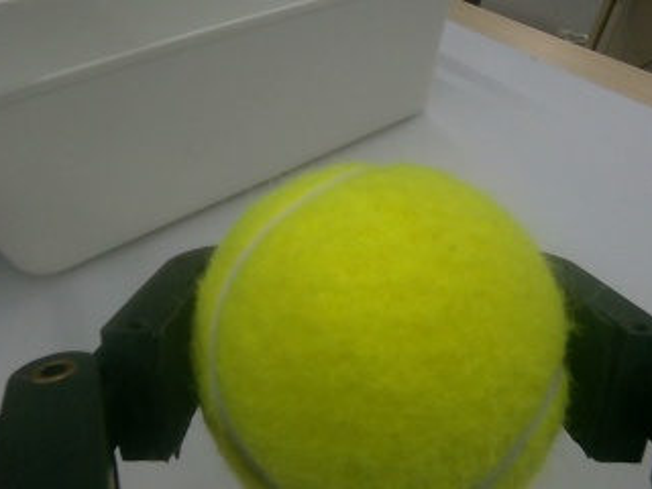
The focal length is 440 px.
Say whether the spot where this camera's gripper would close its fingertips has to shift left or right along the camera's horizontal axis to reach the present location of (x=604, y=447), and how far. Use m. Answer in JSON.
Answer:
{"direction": "right", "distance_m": 0.037}

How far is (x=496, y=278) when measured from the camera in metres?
0.069

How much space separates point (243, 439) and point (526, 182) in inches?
9.47

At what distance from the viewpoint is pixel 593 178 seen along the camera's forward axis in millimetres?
260

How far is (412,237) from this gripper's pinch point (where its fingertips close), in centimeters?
4.5

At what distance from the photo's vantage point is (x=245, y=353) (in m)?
0.067

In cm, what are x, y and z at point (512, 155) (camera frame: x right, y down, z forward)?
(11.7, -5.5, 27.6)

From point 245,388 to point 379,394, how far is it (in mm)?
20

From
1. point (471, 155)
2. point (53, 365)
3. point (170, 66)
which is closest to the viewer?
point (53, 365)

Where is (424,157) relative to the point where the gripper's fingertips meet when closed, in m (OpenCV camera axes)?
(0.053, -0.062, 0.163)

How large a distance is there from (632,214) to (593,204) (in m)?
0.019

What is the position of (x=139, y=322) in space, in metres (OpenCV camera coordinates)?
(-0.029, 0.012, 0.069)

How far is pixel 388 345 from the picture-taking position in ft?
0.212

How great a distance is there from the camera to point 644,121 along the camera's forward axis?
301 mm

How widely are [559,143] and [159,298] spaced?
0.935 ft

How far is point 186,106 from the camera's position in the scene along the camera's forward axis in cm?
19.6

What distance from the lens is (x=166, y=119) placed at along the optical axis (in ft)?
0.634

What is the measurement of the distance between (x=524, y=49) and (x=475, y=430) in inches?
17.77

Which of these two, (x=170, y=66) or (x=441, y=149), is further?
(x=441, y=149)

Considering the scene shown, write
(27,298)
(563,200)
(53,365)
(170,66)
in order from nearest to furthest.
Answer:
(53,365) → (170,66) → (27,298) → (563,200)

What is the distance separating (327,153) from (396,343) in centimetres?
21.9

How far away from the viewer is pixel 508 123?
30.1 centimetres

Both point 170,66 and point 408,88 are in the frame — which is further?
point 408,88

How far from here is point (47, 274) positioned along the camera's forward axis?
219 millimetres

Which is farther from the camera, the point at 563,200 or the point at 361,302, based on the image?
the point at 563,200

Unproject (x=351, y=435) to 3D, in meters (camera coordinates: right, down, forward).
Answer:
(0.004, 0.027, 0.063)

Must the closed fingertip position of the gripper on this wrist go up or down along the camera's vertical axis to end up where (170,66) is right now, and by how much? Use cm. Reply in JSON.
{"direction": "up", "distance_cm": 8.1}
